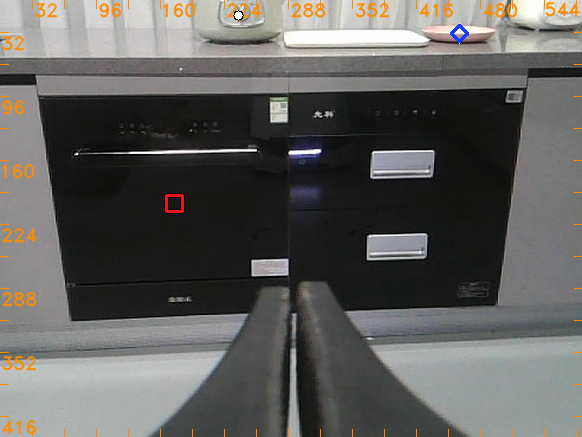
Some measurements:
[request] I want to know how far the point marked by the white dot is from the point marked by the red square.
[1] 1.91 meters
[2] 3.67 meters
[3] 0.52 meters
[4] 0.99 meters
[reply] [3]
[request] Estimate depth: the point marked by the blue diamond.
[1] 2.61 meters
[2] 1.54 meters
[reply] [2]
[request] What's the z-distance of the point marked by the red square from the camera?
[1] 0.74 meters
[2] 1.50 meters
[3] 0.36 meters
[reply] [2]
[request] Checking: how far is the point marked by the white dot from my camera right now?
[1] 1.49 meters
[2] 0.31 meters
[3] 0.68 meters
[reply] [1]
